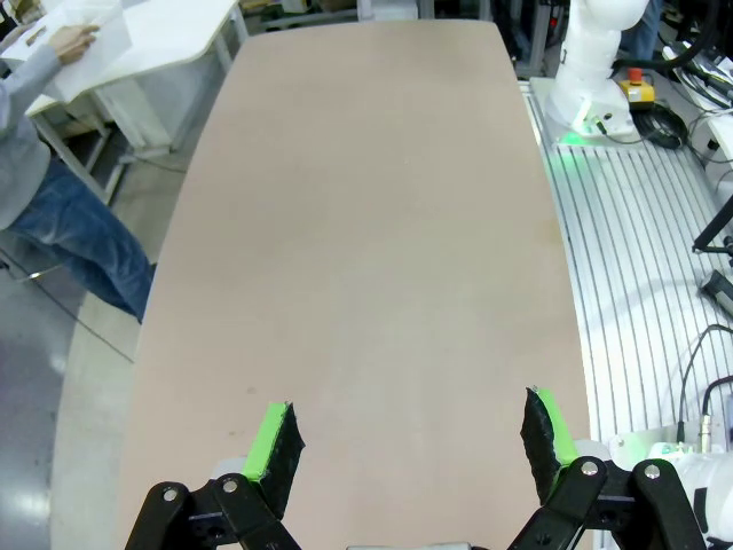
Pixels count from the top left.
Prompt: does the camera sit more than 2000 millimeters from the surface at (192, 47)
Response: No

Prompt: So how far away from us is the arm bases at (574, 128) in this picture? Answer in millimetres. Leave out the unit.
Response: 786

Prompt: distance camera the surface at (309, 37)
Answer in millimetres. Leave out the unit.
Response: 825

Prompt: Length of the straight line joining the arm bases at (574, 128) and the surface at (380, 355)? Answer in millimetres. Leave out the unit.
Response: 677

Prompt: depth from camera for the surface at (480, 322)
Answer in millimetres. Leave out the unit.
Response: 503

